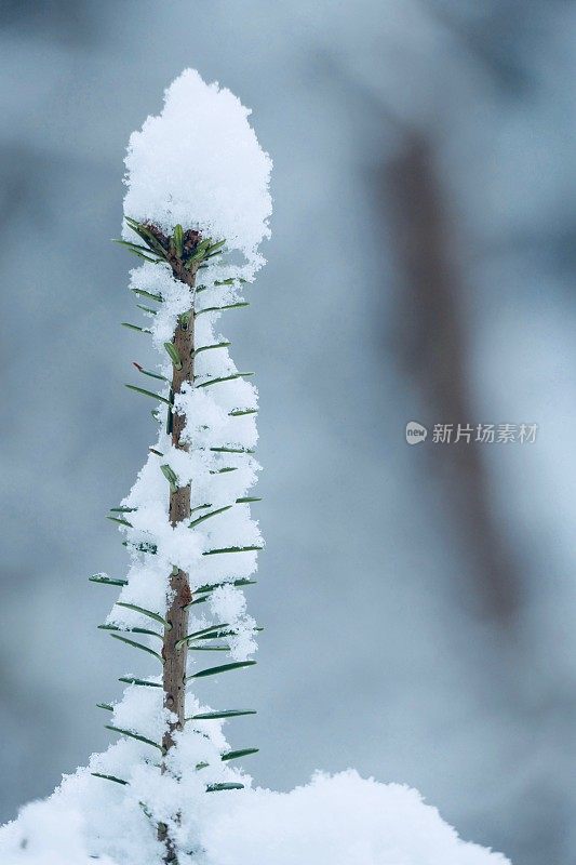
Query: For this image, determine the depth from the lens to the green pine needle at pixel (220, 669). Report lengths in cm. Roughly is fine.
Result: 30cm
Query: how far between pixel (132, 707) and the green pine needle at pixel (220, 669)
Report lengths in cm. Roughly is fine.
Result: 3cm
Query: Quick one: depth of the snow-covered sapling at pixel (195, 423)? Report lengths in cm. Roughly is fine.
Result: 30cm
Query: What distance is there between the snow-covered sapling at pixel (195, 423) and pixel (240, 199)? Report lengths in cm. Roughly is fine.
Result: 6cm
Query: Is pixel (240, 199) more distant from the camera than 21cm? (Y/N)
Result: Y
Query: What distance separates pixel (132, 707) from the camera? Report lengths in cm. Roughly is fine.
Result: 32cm
